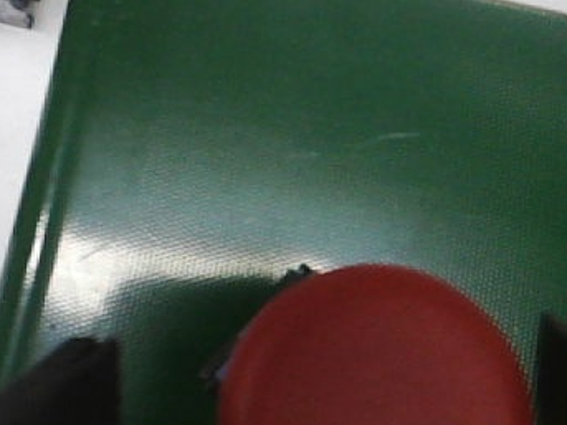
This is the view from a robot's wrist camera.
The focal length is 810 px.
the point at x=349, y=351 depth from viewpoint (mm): 110
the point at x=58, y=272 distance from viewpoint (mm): 171
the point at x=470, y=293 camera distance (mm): 174
